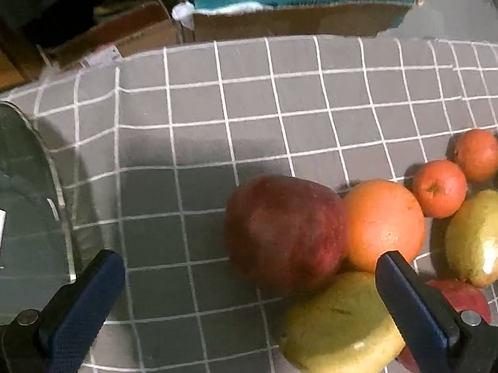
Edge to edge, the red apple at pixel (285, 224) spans six centimetres.
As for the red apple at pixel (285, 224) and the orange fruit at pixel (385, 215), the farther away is the orange fruit.
